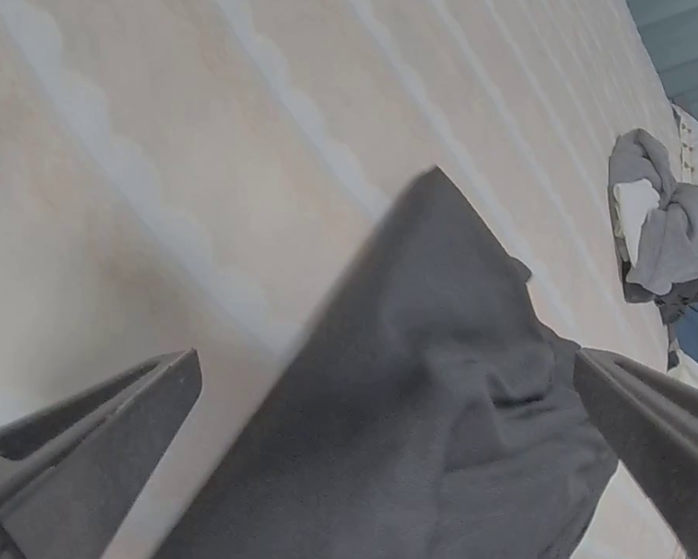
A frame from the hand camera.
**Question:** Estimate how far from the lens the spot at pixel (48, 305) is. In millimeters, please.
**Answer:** 109 millimeters.

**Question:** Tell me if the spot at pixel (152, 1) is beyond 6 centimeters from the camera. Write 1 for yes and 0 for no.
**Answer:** 1

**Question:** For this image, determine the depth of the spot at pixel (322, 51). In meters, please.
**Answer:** 0.172 meters.

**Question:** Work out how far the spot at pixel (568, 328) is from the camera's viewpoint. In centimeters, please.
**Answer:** About 32.3 centimeters from the camera.

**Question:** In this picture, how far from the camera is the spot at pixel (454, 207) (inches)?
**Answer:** Estimated at 7.8 inches.

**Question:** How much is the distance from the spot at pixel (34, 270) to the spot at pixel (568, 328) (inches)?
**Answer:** Straight line: 13.9 inches.

